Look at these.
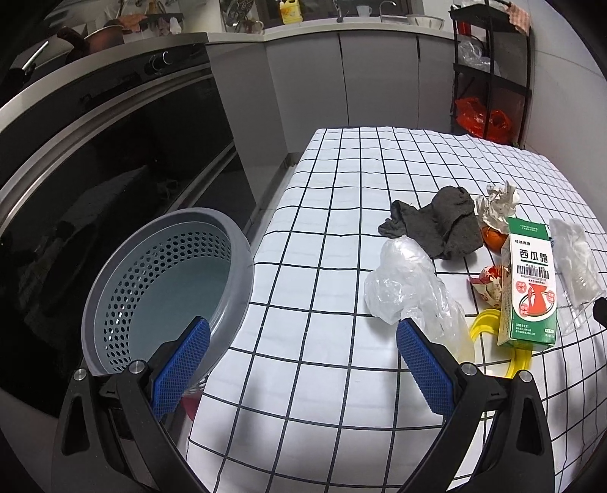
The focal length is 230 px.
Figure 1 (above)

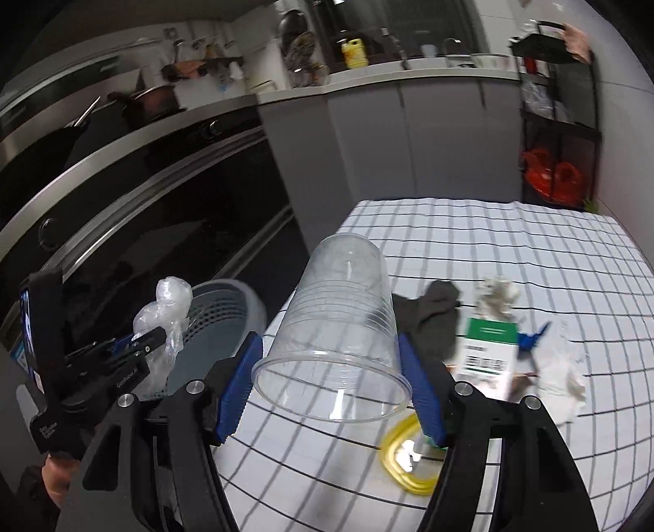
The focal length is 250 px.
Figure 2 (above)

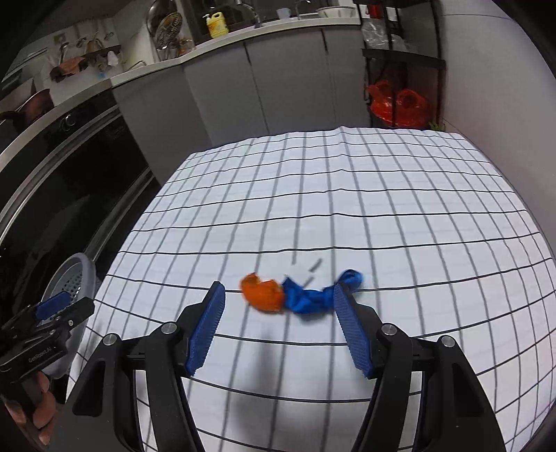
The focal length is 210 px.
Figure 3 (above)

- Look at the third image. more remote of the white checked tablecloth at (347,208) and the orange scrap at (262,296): the white checked tablecloth
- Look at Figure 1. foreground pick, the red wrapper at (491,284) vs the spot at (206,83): the red wrapper at (491,284)
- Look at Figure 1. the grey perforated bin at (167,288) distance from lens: 35 cm
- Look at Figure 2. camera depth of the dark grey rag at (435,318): 23 cm
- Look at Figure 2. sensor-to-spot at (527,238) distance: 34 cm
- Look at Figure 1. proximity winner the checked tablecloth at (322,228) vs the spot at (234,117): the checked tablecloth at (322,228)
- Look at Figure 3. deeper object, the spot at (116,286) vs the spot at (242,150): the spot at (242,150)
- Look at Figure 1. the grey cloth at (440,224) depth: 21 cm
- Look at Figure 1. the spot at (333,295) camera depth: 20 cm
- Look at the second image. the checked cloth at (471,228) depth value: 40 cm
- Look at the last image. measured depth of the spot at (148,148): 67 cm
